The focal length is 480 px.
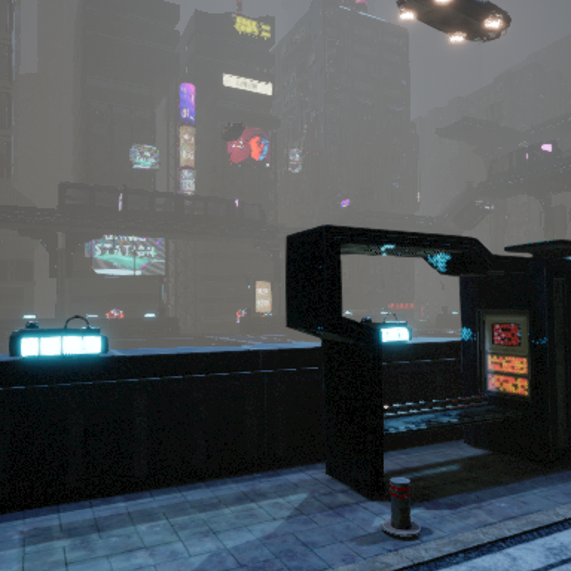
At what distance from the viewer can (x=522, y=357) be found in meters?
8.73

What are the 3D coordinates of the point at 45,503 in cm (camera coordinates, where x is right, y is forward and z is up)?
(-330, 624, -298)

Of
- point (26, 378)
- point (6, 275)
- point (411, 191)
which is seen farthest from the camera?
point (411, 191)

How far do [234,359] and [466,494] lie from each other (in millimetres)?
3973

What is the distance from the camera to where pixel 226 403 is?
7.60 meters

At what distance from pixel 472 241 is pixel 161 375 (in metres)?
5.39

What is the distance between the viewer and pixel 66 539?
17.6ft

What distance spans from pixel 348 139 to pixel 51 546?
76039 mm

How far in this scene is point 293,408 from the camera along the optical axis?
8.19 meters

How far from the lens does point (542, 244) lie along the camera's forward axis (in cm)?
927

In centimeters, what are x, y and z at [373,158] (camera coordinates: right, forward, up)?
(1341, 7567, 1983)

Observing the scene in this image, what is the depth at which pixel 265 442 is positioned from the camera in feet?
25.9

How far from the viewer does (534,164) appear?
56193mm

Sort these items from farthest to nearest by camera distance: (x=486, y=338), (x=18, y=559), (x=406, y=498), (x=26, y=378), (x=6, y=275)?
(x=6, y=275), (x=486, y=338), (x=26, y=378), (x=406, y=498), (x=18, y=559)

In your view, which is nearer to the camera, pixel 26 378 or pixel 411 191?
pixel 26 378

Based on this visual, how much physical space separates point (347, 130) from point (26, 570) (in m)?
76.7

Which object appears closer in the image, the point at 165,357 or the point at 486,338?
the point at 165,357

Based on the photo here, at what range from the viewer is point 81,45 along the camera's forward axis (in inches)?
2307

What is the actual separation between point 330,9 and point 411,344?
76.9m

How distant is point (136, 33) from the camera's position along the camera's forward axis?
59738 mm

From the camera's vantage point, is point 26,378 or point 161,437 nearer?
point 26,378

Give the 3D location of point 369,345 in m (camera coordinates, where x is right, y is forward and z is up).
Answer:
(1.16, 6.85, -0.85)

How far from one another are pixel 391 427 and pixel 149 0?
68.5m
